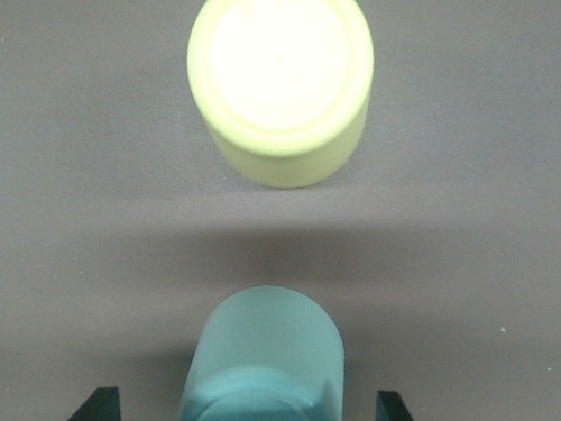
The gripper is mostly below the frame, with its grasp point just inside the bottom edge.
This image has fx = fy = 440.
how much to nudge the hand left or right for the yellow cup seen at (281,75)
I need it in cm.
right 1.1
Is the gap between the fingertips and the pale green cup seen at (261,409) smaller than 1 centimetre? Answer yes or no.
No.
